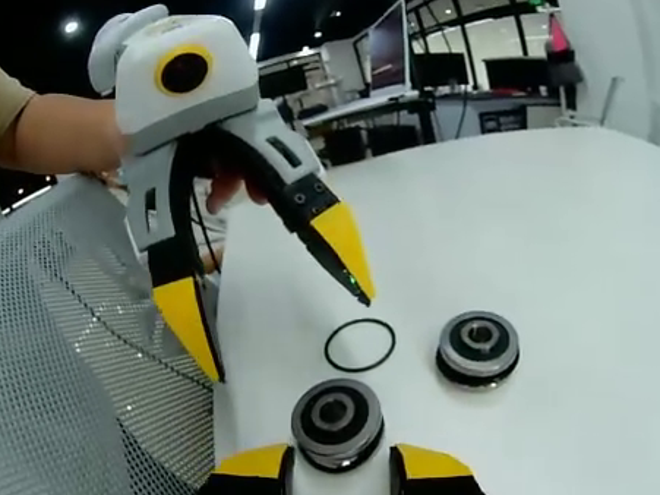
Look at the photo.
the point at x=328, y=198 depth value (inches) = 5.8
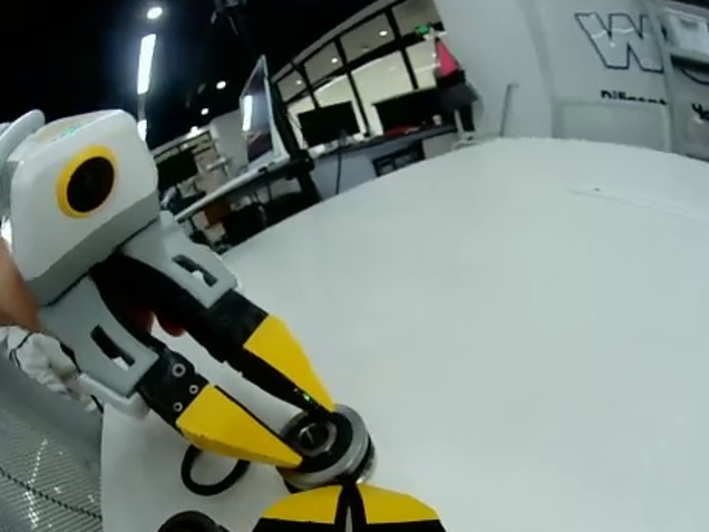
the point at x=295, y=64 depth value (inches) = 137.1
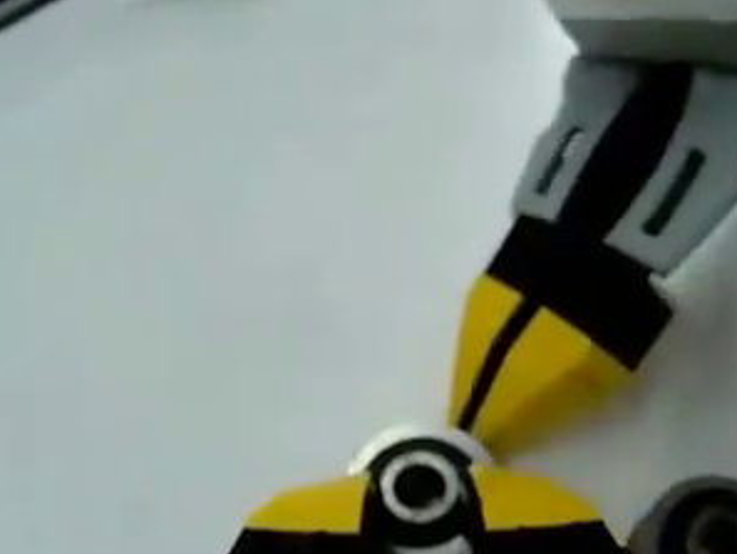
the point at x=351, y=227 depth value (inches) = 8.9
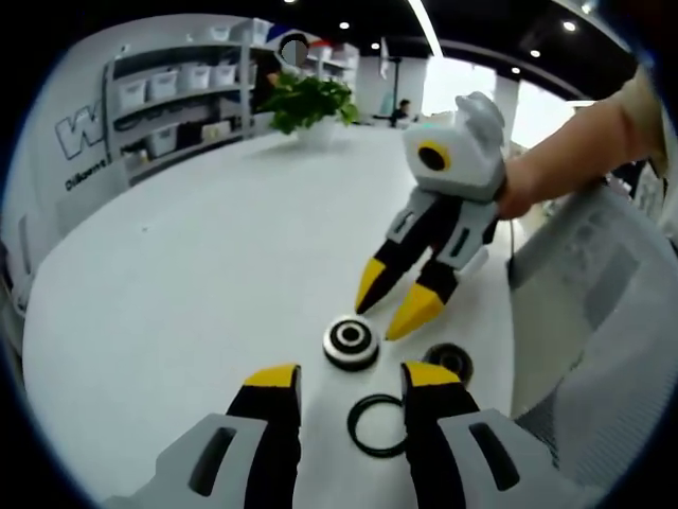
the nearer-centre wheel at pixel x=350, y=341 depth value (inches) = 6.1
